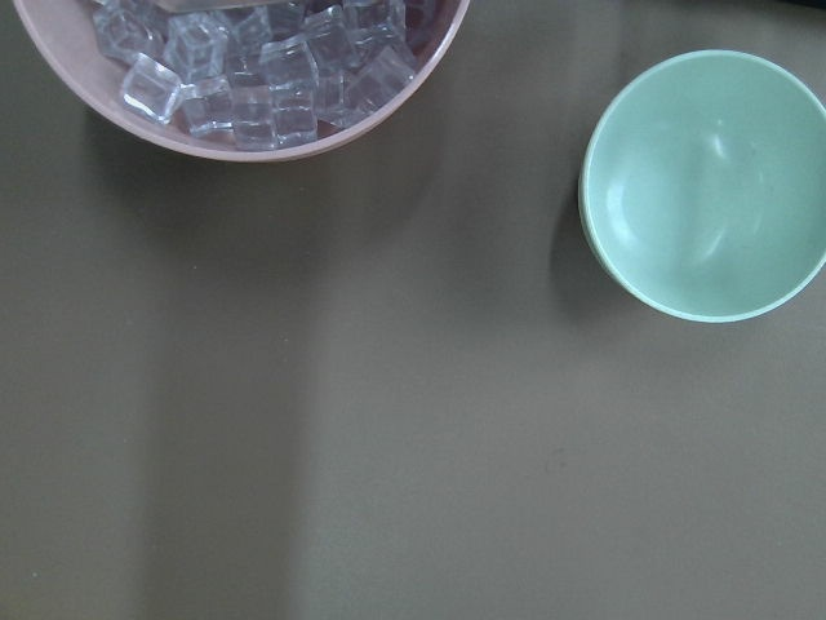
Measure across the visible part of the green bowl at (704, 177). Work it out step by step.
True size ≈ 13.4 cm
Edges: (702, 52), (702, 320)
Size in the image = 320 − 52 = 268 px
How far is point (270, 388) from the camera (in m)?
0.348
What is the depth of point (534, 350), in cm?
35.4
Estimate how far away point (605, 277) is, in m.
0.354
